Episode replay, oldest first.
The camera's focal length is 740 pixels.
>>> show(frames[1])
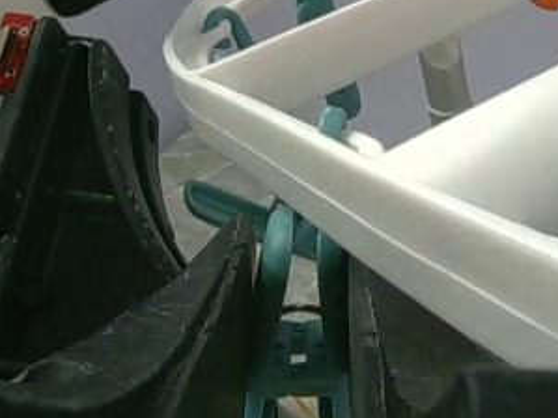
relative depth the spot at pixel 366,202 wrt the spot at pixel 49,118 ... -0.06 m
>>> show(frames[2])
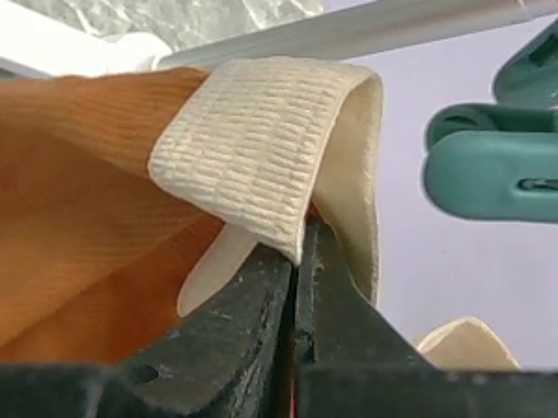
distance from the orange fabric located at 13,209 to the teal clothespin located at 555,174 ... 0.12 m
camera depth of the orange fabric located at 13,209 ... 0.17 m
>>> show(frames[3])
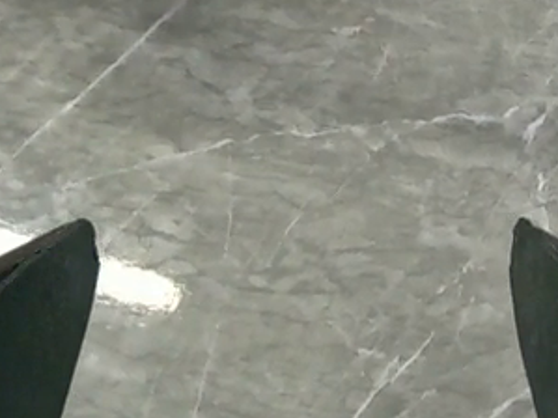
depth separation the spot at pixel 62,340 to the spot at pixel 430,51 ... 0.29 m
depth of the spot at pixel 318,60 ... 0.43 m
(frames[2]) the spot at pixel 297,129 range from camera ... 0.13 m
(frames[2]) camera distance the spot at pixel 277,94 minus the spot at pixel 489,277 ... -0.40 m
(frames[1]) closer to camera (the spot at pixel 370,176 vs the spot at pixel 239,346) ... The spot at pixel 239,346
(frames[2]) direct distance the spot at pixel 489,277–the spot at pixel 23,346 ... 0.43 m
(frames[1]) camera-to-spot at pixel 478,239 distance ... 0.09 m
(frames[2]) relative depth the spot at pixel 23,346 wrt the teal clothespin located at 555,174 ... 0.06 m
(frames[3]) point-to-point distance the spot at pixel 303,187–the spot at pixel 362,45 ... 0.10 m
